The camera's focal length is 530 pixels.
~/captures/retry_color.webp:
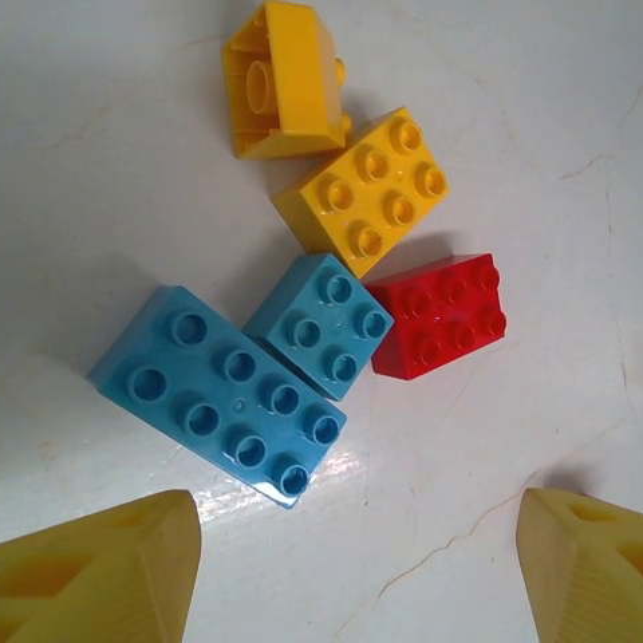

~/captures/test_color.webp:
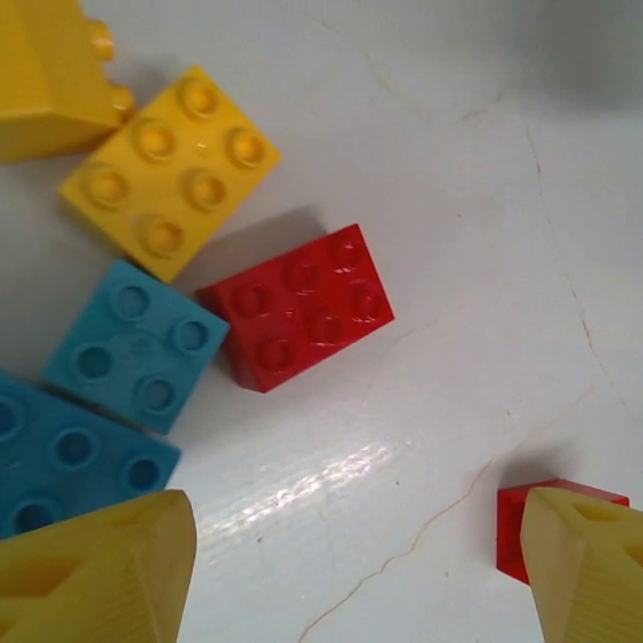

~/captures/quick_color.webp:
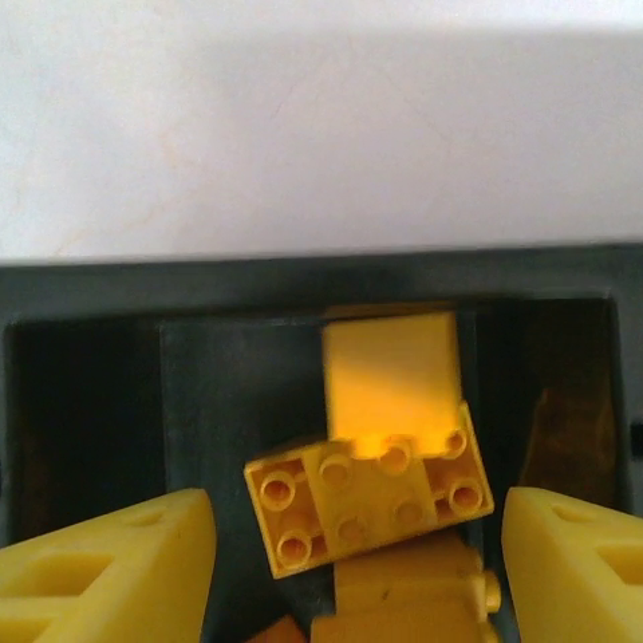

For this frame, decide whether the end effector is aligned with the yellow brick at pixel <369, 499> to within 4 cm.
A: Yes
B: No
A
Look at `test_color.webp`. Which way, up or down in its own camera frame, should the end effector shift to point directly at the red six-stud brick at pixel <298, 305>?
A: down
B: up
B
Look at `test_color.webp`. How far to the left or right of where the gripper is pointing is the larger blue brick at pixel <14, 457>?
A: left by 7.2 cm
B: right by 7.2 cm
A
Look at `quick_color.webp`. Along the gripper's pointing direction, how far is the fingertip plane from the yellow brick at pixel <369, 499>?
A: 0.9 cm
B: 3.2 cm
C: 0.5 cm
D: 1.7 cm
B
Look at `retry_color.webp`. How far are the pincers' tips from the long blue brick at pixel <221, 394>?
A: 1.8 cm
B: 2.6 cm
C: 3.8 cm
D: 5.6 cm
D
